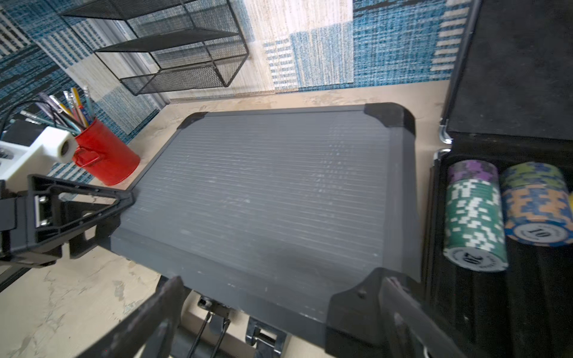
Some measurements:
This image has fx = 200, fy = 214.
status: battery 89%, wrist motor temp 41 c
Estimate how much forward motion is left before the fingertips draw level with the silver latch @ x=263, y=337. 1.4 inches
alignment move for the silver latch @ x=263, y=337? left 0.7 inches, down 4.3 inches
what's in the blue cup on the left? the cup is actually red, and it's holding pens and pencils.
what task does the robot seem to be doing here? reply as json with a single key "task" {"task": "handling or sorting poker chips around an open case"}
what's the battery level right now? 89%
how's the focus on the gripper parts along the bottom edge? pretty blurry
